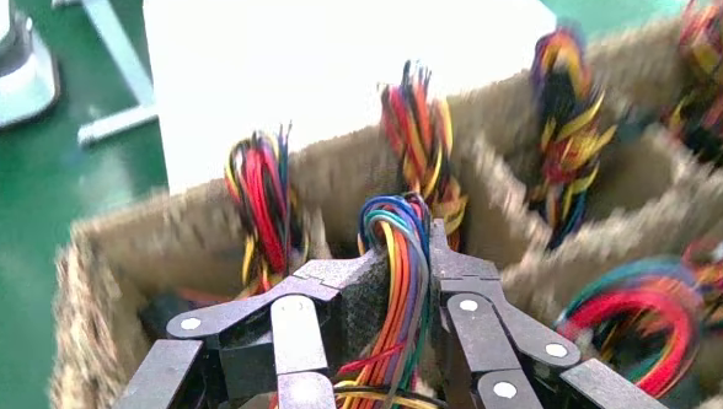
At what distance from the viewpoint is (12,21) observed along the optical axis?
1861 millimetres

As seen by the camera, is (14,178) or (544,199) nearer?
(544,199)

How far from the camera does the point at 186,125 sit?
2.356ft

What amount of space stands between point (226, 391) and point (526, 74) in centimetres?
23.5

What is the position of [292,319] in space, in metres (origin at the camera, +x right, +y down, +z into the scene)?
(-0.014, 0.024, 0.110)

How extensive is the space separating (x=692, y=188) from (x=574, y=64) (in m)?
0.08

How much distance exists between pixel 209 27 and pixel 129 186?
3.364 feet

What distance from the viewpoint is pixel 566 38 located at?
25.8 cm

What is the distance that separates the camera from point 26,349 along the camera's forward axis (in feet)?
4.65

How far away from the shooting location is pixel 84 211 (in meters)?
1.69

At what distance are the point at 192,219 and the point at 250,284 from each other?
43 millimetres

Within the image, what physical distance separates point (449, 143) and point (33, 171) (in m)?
1.96

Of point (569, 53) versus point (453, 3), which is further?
point (453, 3)

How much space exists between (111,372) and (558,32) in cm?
25.0

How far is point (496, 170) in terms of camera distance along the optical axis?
10.35 inches

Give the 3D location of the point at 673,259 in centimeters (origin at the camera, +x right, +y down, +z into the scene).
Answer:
(15.6, 2.8, 26.1)

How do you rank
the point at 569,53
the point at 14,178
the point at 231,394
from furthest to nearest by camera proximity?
the point at 14,178
the point at 569,53
the point at 231,394

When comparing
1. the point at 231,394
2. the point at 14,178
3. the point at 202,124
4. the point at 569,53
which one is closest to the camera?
the point at 231,394

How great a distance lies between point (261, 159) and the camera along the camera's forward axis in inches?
9.09

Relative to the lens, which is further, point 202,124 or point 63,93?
point 63,93

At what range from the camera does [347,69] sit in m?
0.73

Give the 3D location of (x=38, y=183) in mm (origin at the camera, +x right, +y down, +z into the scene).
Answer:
(-1066, -68, 1800)

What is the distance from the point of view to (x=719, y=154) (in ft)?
0.88
